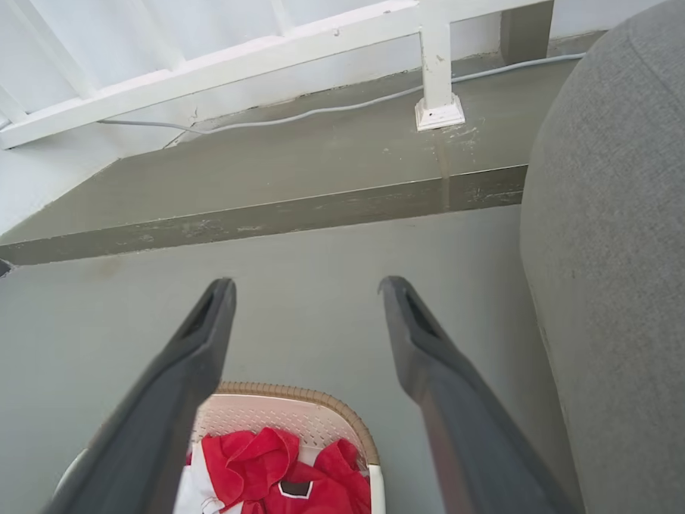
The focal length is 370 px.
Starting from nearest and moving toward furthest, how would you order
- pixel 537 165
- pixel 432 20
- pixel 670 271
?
pixel 670 271
pixel 537 165
pixel 432 20

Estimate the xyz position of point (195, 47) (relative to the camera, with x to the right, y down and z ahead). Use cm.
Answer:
(-31.4, -45.2, 76.0)

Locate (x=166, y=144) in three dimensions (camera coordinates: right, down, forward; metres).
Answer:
(-0.425, -0.274, 0.853)

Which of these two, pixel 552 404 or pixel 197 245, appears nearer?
pixel 552 404

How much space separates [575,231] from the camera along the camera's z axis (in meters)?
0.251

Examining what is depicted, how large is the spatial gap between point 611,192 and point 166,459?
9.73 inches

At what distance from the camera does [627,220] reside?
20.6cm

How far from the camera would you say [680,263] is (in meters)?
0.173

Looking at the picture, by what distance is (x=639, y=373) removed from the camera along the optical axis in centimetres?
18.7

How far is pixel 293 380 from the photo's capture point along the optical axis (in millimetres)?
473

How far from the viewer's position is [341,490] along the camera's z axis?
1.126ft

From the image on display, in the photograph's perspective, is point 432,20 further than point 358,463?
Yes

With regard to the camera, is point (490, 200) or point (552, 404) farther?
point (490, 200)

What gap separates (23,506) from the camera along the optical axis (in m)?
0.434

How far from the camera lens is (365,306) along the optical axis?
1.701ft

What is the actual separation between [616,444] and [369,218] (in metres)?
0.448

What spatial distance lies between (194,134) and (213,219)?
0.989ft

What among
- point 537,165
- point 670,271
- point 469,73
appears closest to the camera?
point 670,271

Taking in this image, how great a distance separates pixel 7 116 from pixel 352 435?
877mm

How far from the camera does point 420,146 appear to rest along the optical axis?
0.595 metres

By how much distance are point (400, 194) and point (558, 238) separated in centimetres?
31.3

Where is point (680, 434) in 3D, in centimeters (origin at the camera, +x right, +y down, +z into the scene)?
(13.5, 7.2, 16.0)

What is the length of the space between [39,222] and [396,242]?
774mm
